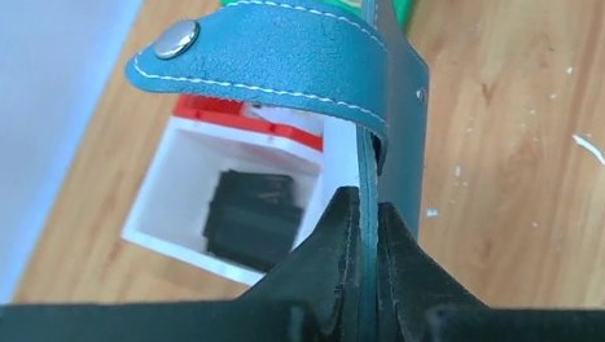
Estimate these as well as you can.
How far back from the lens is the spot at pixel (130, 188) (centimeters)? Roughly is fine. 66 cm.
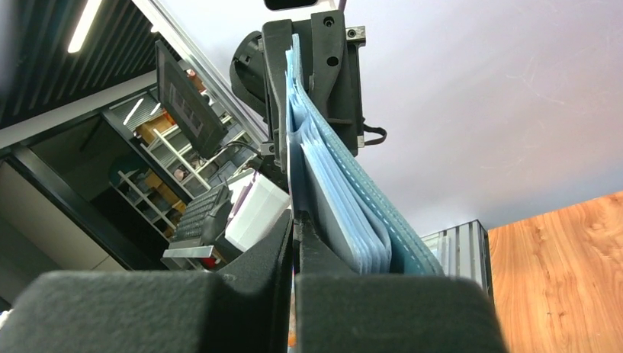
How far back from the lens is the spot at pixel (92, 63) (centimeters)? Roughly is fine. 360 cm.
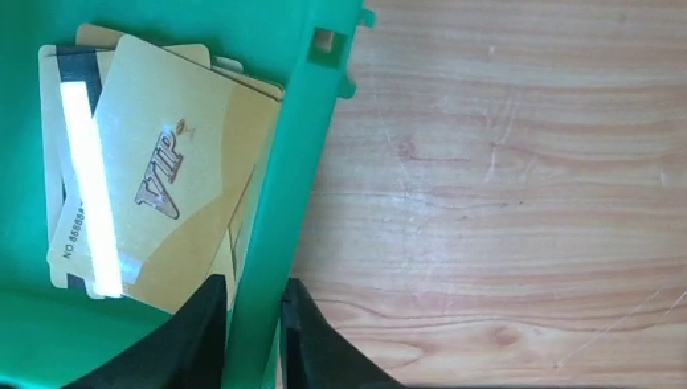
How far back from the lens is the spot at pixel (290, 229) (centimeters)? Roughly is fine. 12 cm.
